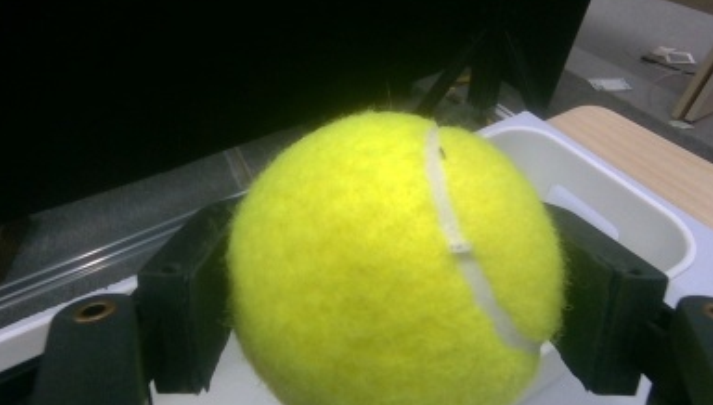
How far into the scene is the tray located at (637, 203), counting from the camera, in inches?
The camera is 6.9 inches from the tray located at (637, 203).
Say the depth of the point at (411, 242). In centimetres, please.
The depth is 6.1 centimetres.
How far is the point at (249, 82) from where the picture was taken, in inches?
About 39.9 inches from the camera.
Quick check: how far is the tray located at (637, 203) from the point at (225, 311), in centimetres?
approx 17.6 centimetres
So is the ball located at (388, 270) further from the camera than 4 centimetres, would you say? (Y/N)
Y
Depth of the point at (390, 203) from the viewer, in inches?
2.4 inches from the camera.
